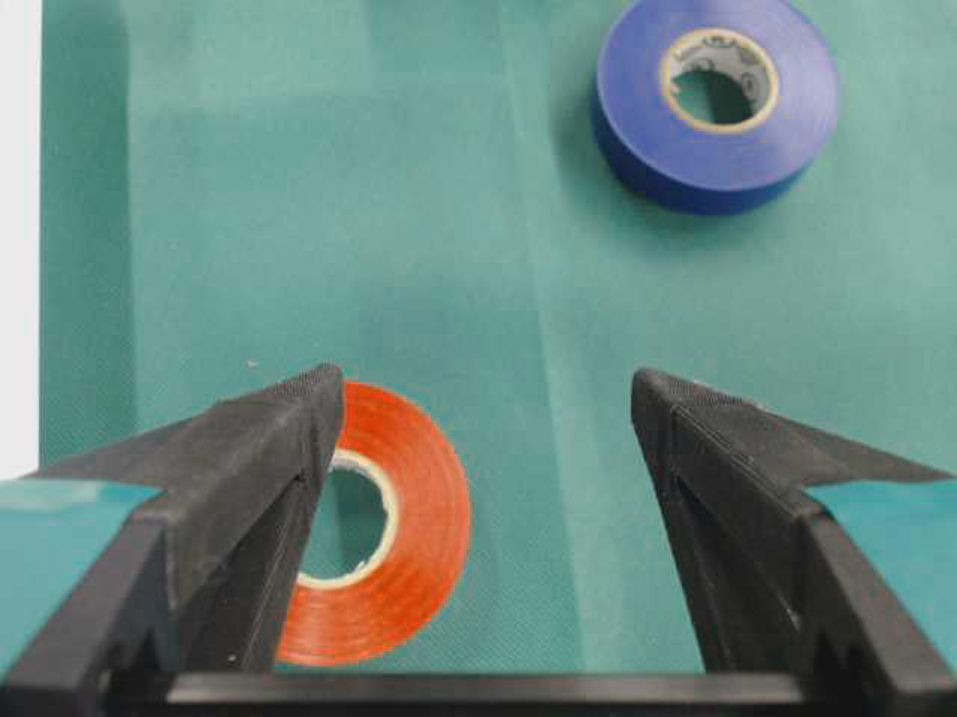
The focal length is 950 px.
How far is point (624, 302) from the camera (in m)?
0.291
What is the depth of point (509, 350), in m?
0.285
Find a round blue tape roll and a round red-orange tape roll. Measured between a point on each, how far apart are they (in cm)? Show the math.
Round blue tape roll: at (699, 168), depth: about 28.7 cm
Round red-orange tape roll: at (350, 619), depth: about 24.3 cm
Difference in the image plane: about 15.9 cm
Depth difference = 28.7 - 24.3 = 4.4 cm
Distance = sqrt(difference in the image plane^2 + depth difference^2) = sqrt(15.9^2 + 4.4^2) = 16.5 cm
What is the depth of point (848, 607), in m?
0.085
